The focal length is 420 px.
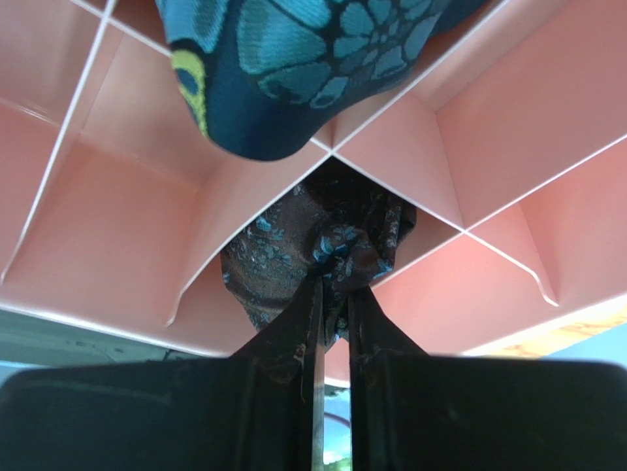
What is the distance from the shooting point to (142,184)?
0.211 metres

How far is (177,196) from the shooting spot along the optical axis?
0.716 ft

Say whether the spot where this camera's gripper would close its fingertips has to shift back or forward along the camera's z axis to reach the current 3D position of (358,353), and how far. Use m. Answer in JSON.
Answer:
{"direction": "back", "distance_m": 0.070}

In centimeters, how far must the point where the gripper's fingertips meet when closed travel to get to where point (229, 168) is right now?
8.2

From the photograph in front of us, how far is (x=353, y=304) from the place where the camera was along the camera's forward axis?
0.366 feet

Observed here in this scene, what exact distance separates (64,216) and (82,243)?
0.014 metres

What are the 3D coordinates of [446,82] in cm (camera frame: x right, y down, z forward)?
(5.7, -6.5, 17.5)

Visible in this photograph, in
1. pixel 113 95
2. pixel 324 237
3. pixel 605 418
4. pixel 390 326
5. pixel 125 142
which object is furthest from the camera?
pixel 125 142

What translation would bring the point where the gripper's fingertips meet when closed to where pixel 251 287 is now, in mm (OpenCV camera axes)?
(-30, 1, -2)

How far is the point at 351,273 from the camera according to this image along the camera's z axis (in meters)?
0.123

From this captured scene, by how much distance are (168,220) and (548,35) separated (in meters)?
0.181

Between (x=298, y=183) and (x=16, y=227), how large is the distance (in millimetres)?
116

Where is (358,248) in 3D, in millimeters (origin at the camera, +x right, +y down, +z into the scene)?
(13, 4, 124)

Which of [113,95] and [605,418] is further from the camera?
[113,95]

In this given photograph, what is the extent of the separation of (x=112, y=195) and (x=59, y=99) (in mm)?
46

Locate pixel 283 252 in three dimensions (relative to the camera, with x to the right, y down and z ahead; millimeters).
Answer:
(-9, 5, 136)

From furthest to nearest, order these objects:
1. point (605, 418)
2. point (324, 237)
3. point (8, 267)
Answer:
1. point (8, 267)
2. point (324, 237)
3. point (605, 418)

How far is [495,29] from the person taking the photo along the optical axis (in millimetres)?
156

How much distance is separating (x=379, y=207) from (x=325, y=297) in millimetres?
36

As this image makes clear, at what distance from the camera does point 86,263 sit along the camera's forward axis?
0.176 metres

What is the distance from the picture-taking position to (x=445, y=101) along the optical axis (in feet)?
0.598

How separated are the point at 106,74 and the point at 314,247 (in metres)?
0.117

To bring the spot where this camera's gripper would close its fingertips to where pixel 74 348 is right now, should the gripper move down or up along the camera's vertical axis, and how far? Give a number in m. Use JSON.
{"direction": "down", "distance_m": 0.090}

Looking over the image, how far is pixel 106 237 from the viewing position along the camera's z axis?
186mm

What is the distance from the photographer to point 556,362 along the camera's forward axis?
0.107 ft

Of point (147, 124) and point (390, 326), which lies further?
point (147, 124)

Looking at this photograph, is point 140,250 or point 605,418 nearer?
point 605,418
